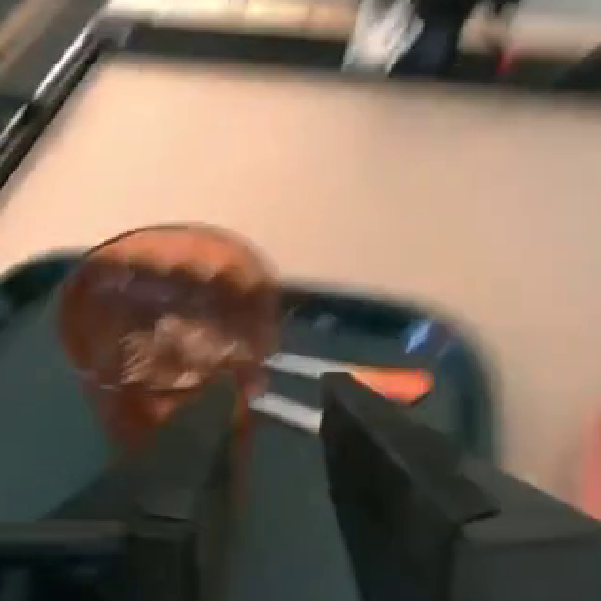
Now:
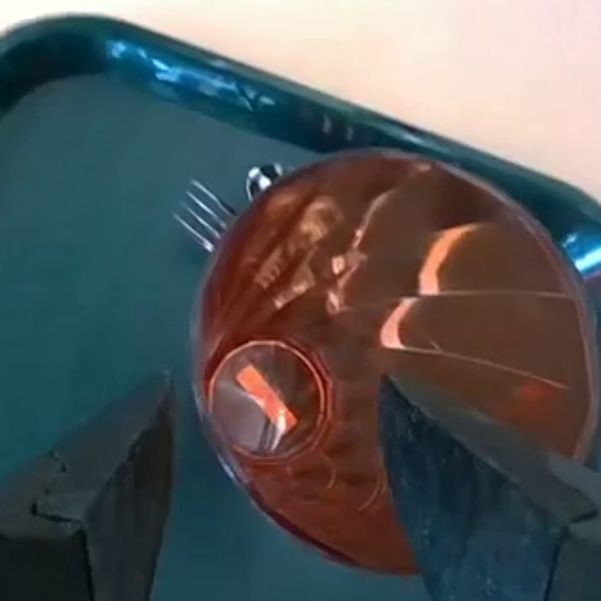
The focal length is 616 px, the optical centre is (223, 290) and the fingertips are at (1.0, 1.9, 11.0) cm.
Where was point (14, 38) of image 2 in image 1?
[20, 267]
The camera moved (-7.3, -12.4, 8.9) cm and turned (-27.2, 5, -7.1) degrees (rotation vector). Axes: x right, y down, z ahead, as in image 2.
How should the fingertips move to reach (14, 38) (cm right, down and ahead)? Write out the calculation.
Same point in image 1: (20, 267)
Lens distortion: small
Corrected for the turn = (20, 267) rotated by (27.2, -5, 7.1) degrees = (-55, -99)
Disparity in y = -99 - 38 = -137 px
Pixels from centre = -99 - 290 = -389 px
Depth = (focal length * move down - pixels from centre * move ahead) / disparity = (616 * (-12.4) - (-389) * 8.9) / (-137) = (-7638.4 - (-3462.1)) / (-137) = -4176.3 / (-137) = 30.5 cm
Right of the camera: about -10.5 cm
Down from the camera: about -12.6 cm
Offset = (right, down, depth) - fingertips = (-10.5, -12.6, 30.5) - (1.0, 1.9, 11.0) = (-11.5, -14.5, 19.5) cm
Would closing now pinch that exact spot? no
